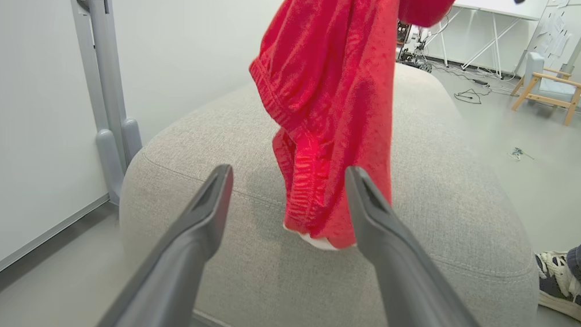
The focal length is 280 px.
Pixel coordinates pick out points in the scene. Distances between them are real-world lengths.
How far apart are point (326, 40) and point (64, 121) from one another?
528 millimetres

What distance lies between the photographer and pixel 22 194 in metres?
0.45

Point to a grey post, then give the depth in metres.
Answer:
[103, 76], 0.544 metres

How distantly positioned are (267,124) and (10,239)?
0.49 metres

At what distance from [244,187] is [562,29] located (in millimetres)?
3269

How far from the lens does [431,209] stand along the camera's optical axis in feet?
1.03

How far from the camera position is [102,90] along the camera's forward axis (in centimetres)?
55.4

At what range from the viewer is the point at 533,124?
1956 mm

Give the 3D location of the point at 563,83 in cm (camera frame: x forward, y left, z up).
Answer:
(206.3, -203.2, 59.3)

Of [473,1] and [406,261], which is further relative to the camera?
[473,1]

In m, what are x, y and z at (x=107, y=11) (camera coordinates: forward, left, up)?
(0.506, 0.347, 0.289)

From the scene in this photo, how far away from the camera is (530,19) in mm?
2759

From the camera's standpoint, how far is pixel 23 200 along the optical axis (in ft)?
1.50

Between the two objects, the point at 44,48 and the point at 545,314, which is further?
the point at 545,314

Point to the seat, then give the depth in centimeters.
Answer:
(447,190), 33.9 centimeters

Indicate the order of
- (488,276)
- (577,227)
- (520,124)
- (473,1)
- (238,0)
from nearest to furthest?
(488,276), (238,0), (577,227), (520,124), (473,1)

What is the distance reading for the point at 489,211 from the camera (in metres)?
0.33

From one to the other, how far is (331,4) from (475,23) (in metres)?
3.63

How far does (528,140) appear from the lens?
5.550ft
